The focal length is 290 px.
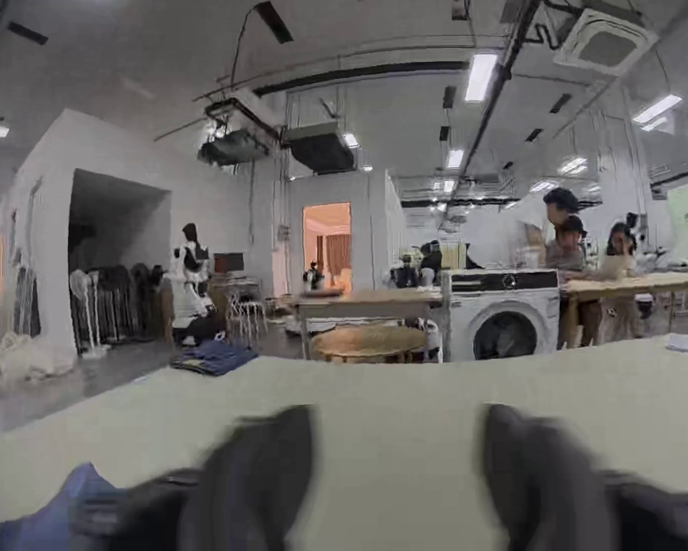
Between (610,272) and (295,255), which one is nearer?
(610,272)

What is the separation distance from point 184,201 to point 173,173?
1.806ft

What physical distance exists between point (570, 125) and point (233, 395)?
867.3cm

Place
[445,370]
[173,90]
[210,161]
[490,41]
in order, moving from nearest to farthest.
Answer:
1. [445,370]
2. [490,41]
3. [173,90]
4. [210,161]

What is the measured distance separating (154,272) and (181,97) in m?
3.293

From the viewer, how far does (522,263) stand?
1.472 m

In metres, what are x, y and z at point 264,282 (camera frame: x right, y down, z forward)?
(-1.719, 0.144, 6.174)

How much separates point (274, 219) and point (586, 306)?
587.1 cm

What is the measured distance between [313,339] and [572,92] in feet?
26.510

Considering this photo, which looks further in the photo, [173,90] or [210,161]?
[210,161]

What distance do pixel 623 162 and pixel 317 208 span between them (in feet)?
23.890

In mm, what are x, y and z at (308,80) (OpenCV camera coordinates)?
(-635, -2850, 3661)

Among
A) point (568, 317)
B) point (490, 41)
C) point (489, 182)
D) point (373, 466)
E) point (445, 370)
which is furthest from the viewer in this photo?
point (489, 182)

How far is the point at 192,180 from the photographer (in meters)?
4.878

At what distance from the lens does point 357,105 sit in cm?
668.2

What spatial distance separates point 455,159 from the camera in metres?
6.599

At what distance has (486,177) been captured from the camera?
25.300ft

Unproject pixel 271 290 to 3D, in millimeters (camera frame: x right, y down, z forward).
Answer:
(-1567, 305, 6155)

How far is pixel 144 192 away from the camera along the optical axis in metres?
4.197

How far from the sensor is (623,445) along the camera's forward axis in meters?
0.267

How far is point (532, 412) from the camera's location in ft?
1.569

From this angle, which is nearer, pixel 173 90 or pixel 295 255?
pixel 173 90

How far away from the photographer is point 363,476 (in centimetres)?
37.9
